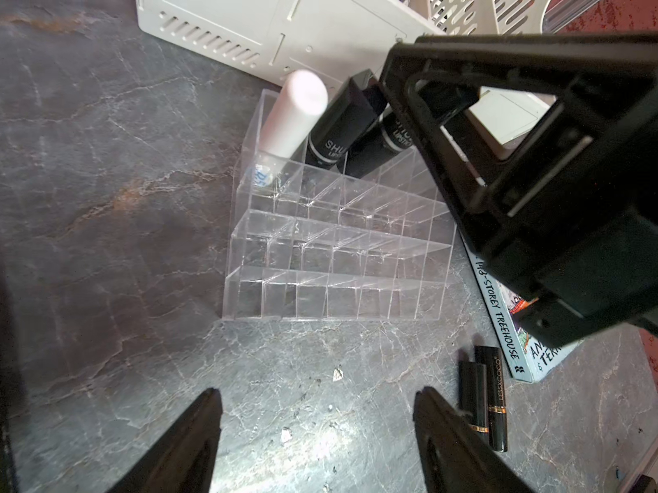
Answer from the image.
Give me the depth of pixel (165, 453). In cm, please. 6.6 centimeters.
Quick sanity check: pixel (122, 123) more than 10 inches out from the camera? Nope.
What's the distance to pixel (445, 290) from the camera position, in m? 0.269 meters.
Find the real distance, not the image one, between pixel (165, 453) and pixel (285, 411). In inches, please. 4.7 inches.
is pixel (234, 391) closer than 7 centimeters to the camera Nope.
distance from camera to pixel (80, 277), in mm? 135 millimeters.
